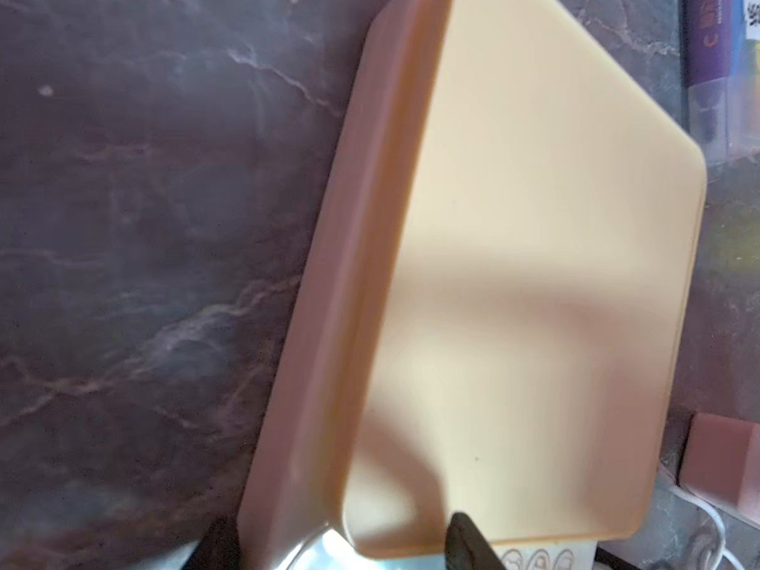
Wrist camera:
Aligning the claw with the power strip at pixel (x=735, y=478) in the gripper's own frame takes 20.1cm to the right and 8.7cm down.
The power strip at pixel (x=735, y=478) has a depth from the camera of 21.6cm.
